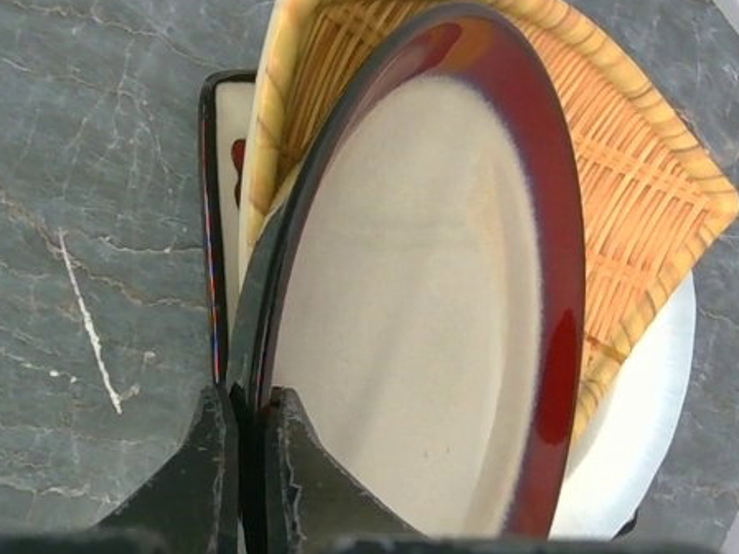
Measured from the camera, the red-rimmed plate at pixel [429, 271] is 8.7 inches away.
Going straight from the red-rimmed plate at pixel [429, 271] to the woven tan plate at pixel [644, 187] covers 4.8 inches.
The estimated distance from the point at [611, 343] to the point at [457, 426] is 3.9 inches.
